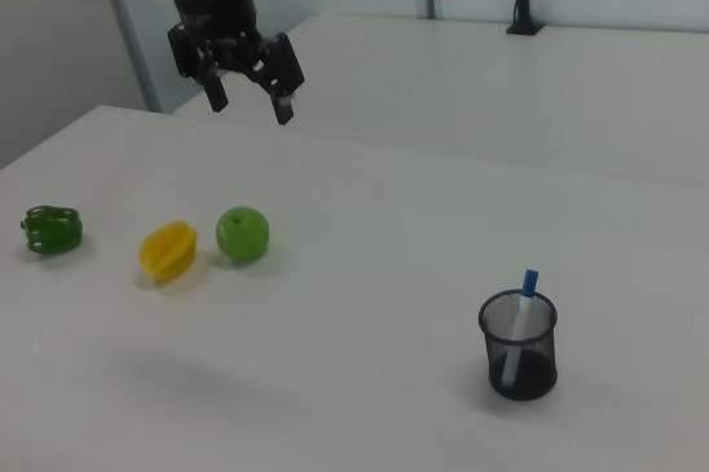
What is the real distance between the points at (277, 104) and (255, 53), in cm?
6.1
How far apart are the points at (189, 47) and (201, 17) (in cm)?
9.5
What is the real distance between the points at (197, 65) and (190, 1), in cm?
13.2
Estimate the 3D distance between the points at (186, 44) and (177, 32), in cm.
1.5
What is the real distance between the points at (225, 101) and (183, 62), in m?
0.068
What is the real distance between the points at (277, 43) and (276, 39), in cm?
0.5
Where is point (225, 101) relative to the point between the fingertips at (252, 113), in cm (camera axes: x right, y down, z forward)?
-3.6, -1.5, 2.0
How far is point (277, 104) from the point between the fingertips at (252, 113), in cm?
5.7
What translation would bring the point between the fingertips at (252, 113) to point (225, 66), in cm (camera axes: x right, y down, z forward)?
-1.9, -4.5, -4.8
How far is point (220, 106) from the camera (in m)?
0.901
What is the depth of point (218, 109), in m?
0.898
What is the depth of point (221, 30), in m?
0.779
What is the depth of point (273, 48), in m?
0.789
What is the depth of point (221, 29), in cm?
77.8
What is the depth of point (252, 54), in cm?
80.9
